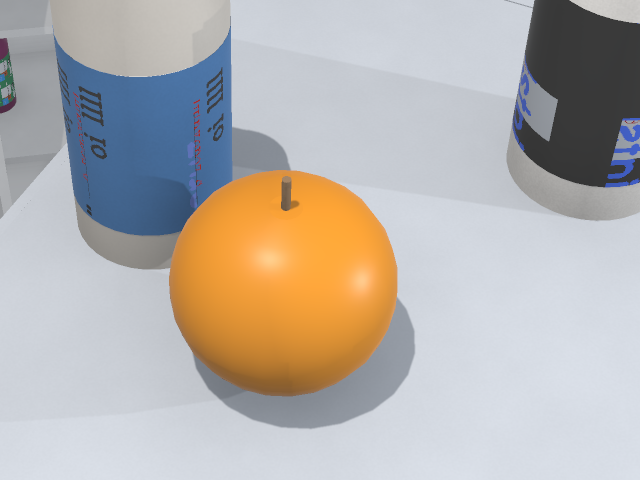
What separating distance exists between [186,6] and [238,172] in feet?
0.333

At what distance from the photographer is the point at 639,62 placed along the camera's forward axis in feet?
1.303

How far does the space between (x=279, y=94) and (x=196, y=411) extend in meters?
0.140

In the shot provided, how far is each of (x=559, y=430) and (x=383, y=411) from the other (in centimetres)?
5.0

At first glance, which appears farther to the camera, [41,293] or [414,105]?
[414,105]

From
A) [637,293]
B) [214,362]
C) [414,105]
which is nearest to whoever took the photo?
[214,362]

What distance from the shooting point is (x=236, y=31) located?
0.506m

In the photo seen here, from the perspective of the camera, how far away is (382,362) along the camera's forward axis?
0.400 metres

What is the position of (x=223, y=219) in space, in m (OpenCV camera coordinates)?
(-0.025, -0.005, 0.361)

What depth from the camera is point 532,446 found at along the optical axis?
381 mm

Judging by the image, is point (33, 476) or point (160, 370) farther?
point (160, 370)

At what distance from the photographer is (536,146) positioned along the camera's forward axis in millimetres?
435

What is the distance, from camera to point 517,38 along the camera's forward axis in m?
0.509

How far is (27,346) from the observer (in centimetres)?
39.9

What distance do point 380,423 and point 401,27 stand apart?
182 mm

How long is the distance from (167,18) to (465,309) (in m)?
0.128

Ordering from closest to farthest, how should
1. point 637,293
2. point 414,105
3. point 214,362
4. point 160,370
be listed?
point 214,362
point 160,370
point 637,293
point 414,105

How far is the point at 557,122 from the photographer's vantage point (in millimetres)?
422

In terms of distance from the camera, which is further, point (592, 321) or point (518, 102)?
point (518, 102)

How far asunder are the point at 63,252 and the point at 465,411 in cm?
13.4

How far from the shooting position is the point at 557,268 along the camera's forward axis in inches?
16.87

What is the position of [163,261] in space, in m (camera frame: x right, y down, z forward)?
(-0.048, 0.007, 0.420)

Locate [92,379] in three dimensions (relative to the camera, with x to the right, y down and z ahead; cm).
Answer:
(-6.5, 4.0, 39.1)
